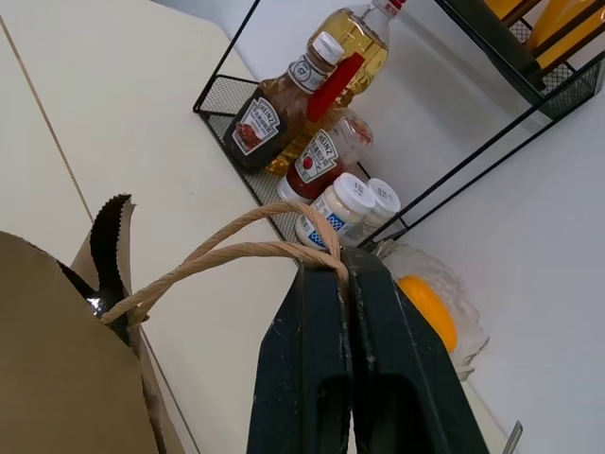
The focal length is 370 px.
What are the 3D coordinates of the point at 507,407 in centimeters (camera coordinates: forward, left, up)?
(54.0, -30.6, -26.4)

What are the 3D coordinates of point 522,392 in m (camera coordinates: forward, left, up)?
(0.526, -0.320, -0.236)

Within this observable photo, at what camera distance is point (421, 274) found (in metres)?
0.55

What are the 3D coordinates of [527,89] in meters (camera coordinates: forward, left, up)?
(0.331, -0.207, 0.125)

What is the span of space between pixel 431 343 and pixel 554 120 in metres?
0.53

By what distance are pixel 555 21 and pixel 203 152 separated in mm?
413

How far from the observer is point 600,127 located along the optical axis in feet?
1.46

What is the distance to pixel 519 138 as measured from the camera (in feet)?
1.61

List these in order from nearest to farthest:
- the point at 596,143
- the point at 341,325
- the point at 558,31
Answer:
the point at 341,325
the point at 558,31
the point at 596,143

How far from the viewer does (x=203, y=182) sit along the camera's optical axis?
1.516 feet

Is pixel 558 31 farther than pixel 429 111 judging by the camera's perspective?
No

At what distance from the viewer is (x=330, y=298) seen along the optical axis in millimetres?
70

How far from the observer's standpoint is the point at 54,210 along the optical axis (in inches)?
12.36

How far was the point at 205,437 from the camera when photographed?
279 mm

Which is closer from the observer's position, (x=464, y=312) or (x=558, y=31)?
(x=558, y=31)

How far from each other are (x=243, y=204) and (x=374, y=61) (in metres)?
0.25

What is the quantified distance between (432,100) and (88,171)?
47.0 cm

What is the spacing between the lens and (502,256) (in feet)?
1.71

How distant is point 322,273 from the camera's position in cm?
7.6

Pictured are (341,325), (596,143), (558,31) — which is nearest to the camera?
(341,325)

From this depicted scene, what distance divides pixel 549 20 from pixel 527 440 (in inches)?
21.44

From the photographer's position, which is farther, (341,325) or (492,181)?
(492,181)

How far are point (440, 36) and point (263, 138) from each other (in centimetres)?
30.3
